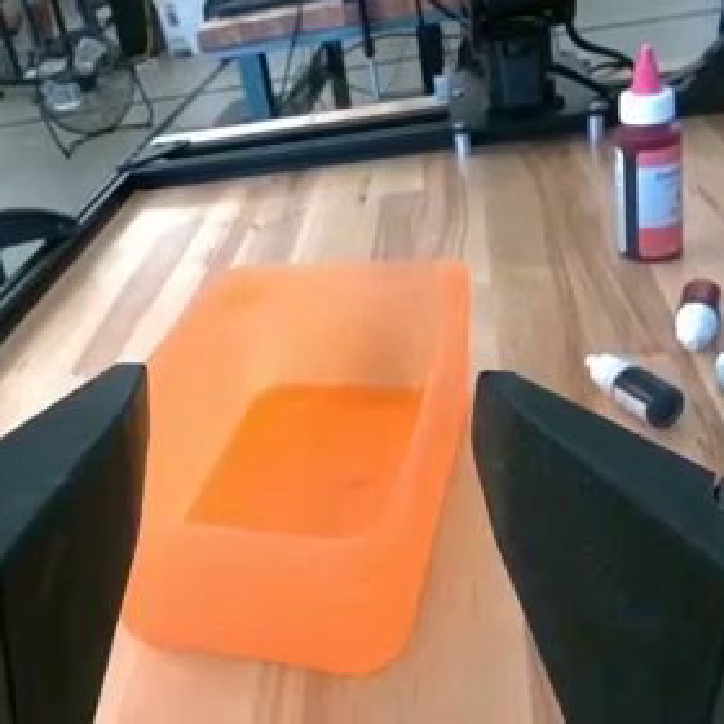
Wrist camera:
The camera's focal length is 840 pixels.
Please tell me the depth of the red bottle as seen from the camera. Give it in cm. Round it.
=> 45 centimetres
